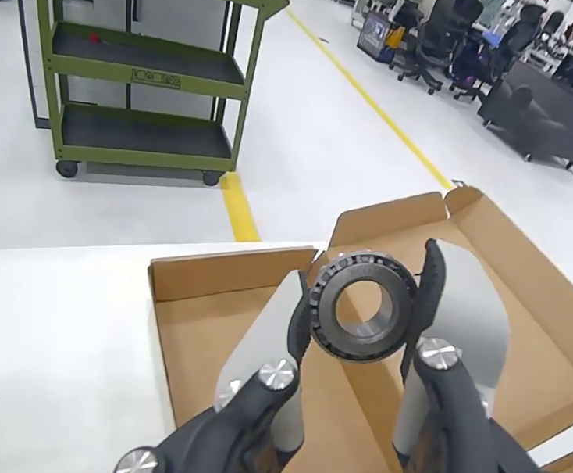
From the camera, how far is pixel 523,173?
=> 2.692 m.
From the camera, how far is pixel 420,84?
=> 3.564 m.
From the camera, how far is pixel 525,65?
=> 2.788 m.
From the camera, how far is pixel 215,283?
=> 0.483 m.
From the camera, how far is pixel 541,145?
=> 2.672 m.
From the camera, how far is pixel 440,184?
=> 2.156 m.
